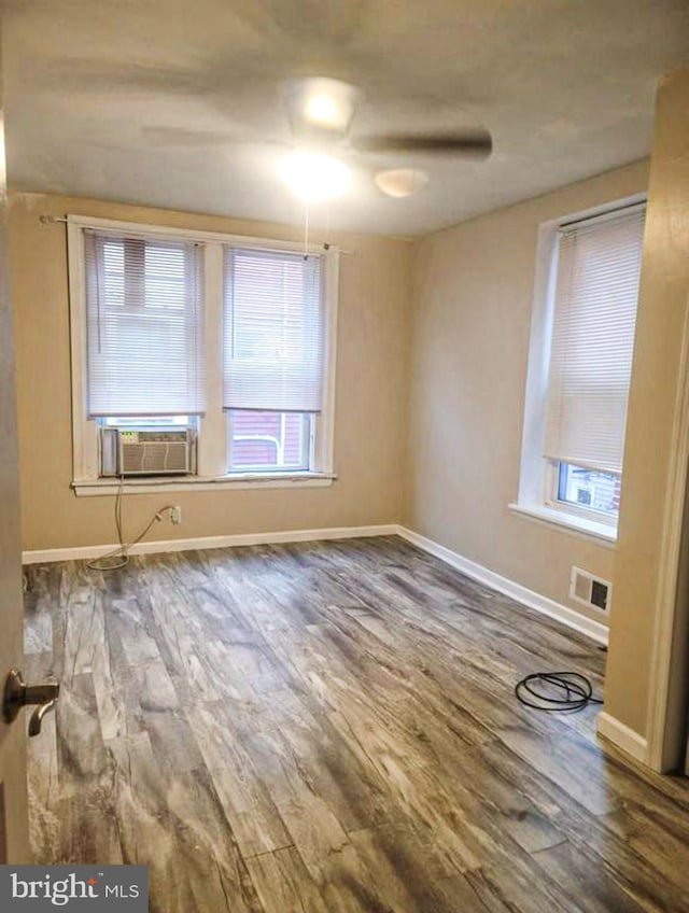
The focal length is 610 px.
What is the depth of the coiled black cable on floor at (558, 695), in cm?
271.1
